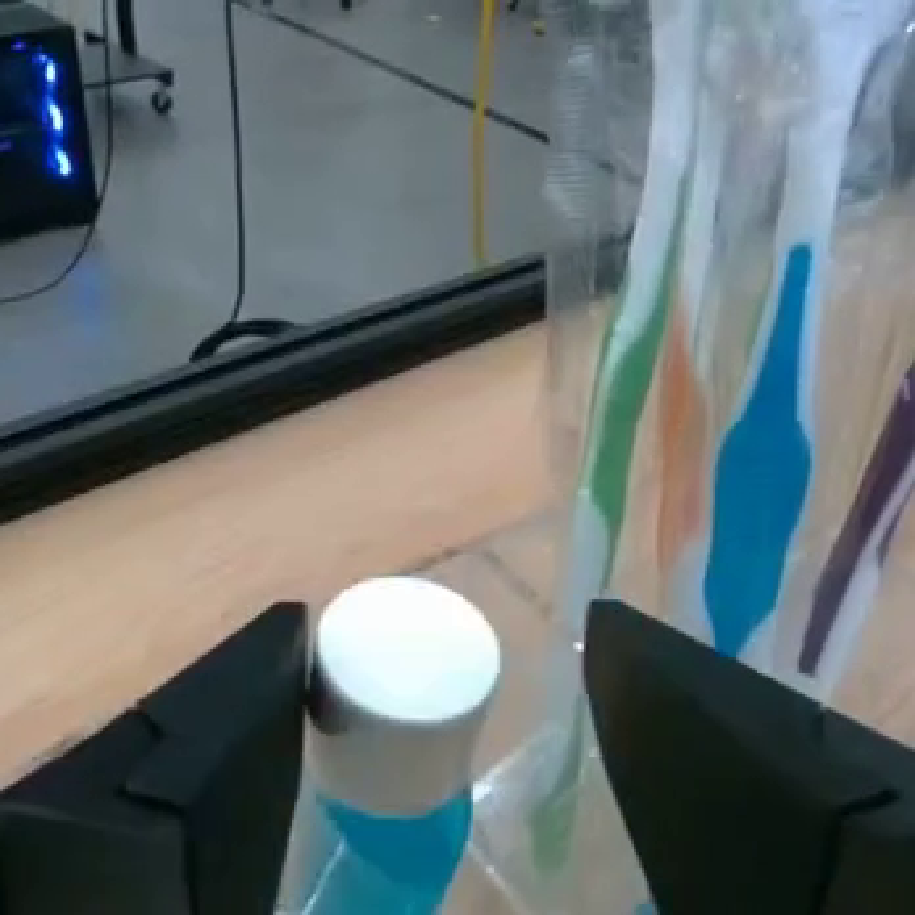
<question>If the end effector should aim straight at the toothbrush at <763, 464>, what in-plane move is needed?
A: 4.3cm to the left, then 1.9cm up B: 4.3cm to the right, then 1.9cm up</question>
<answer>B: 4.3cm to the right, then 1.9cm up</answer>
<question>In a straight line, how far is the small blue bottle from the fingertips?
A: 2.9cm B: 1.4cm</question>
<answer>B: 1.4cm</answer>
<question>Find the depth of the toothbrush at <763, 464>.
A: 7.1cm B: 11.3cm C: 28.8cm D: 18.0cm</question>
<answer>B: 11.3cm</answer>
